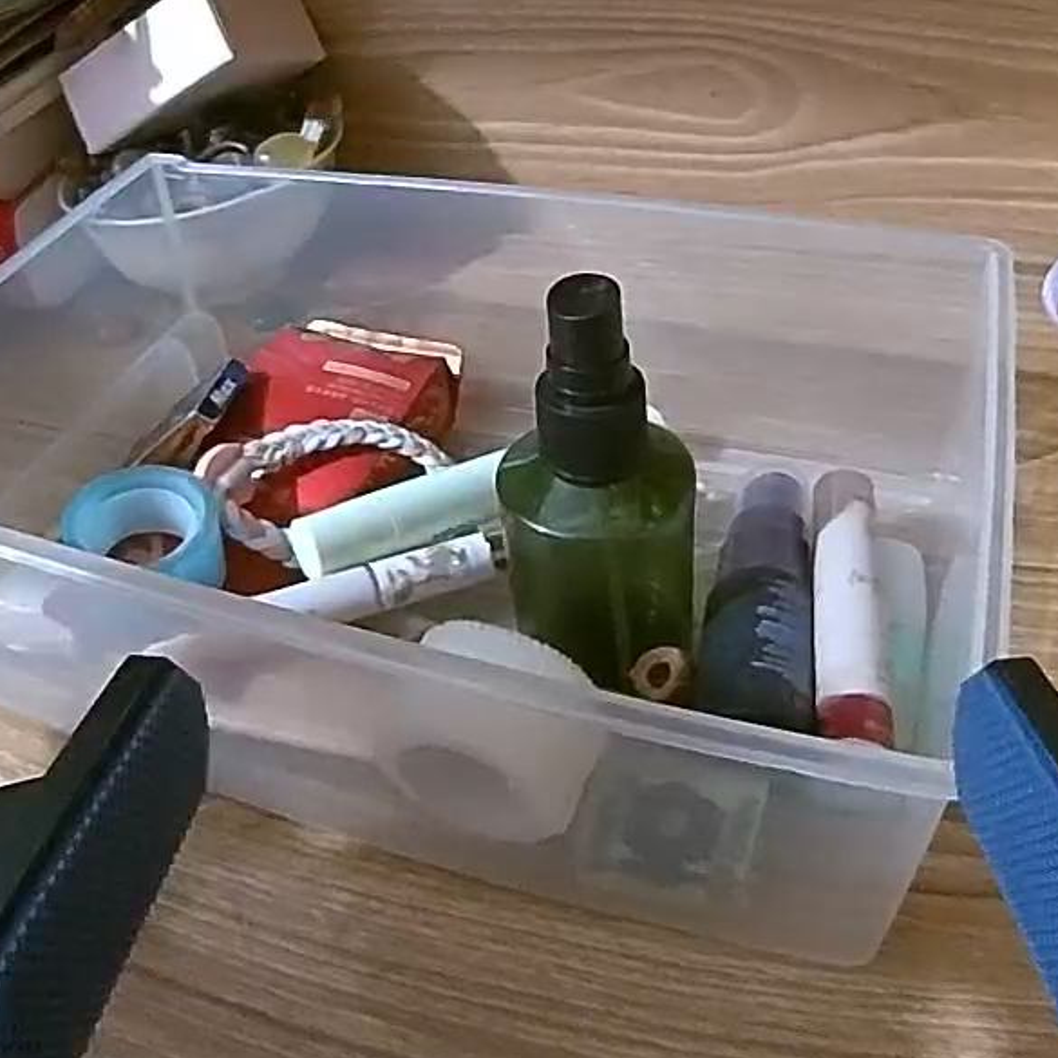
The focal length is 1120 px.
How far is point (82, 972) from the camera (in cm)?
7.7
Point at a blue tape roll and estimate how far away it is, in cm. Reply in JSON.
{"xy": [125, 503], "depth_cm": 25.8}
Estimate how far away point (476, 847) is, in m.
0.202
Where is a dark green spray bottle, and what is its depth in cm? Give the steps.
Location: (597, 487)
Edge pixels: (498, 481), (695, 481)
Size in pixels = 695 - 498 = 197 px
Actual size ≈ 4.0 cm
Distance from the camera = focal length * actual size / size in pixels = 1120 * 4.0 / 197 = 22.7 cm
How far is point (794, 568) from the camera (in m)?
0.245
